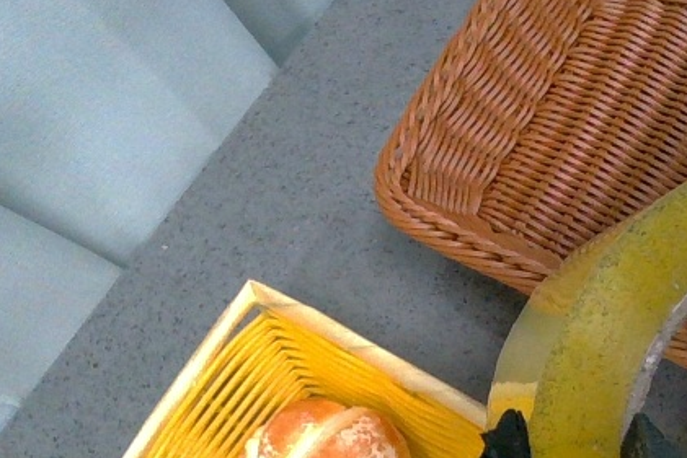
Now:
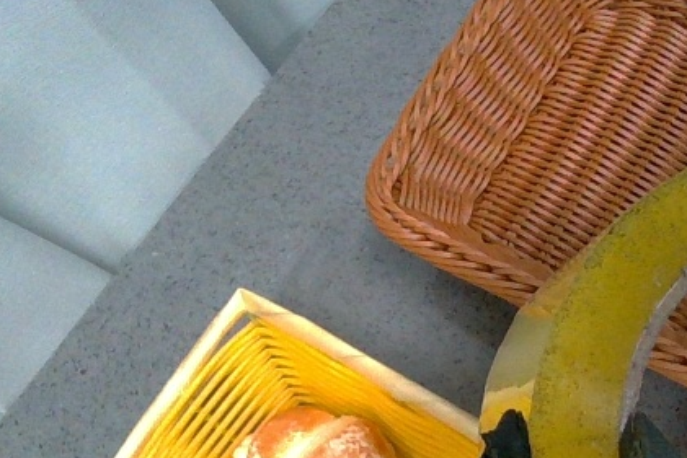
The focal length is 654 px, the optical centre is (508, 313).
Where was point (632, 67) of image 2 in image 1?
[641, 54]
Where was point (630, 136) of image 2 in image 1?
[640, 124]
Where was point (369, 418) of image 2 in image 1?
[380, 408]
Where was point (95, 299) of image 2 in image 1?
[106, 292]
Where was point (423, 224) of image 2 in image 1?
[432, 213]
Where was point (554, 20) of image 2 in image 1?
[561, 7]
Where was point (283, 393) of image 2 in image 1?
[293, 384]
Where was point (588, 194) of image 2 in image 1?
[597, 183]
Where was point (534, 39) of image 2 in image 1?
[542, 27]
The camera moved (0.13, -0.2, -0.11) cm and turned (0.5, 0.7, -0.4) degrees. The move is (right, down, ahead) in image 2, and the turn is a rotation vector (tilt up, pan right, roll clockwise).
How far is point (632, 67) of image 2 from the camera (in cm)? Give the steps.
In image 1: (641, 54)
Lens distortion: small
With the camera's turn undone = (641, 54) rotated by (-0.5, -0.7, 0.4) degrees = (634, 62)
Shift in y = 62 - 67 = -5 px, too small to triangulate
Depth by eye ~ 37.8 cm
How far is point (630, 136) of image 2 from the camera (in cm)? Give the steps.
In image 1: (640, 124)
Lens distortion: small
With the camera's turn undone = (640, 124) rotated by (-0.5, -0.7, 0.4) degrees = (633, 132)
Shift in y = 132 - 136 = -4 px, too small to triangulate
Depth by eye ~ 36.3 cm
